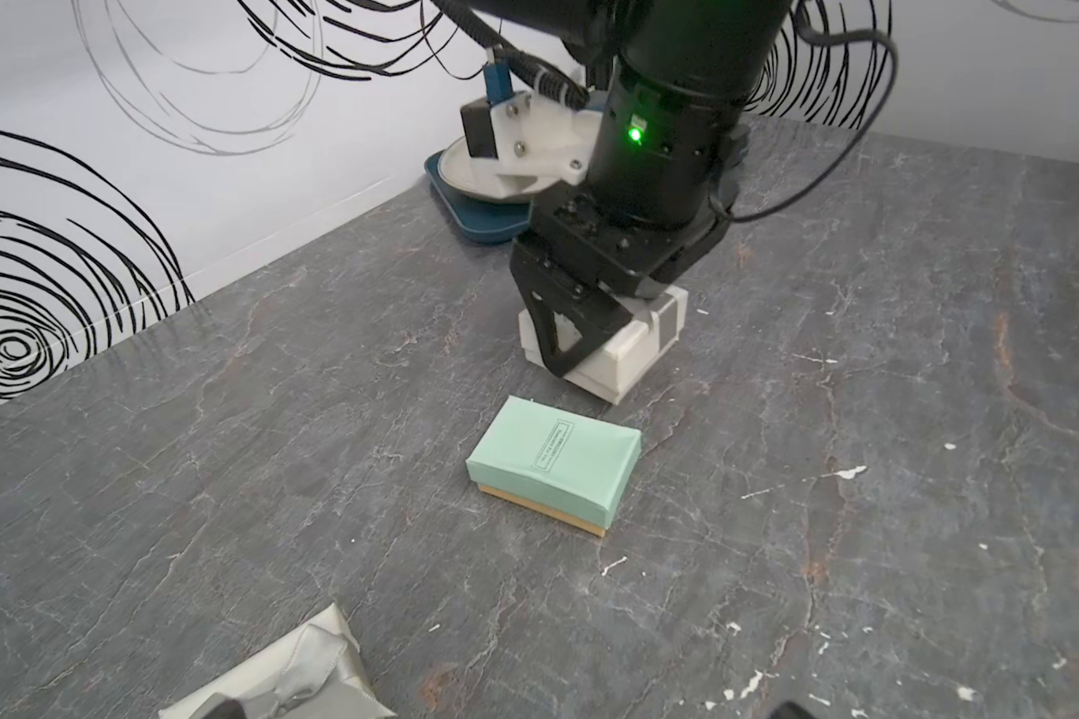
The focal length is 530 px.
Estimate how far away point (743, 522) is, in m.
0.269
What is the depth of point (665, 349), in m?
0.335
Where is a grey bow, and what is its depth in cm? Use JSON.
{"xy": [336, 717], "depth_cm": 19.4}
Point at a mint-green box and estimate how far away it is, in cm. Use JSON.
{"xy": [556, 465], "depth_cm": 27.3}
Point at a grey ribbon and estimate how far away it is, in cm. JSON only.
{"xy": [667, 322], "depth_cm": 32.1}
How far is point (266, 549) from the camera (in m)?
0.299
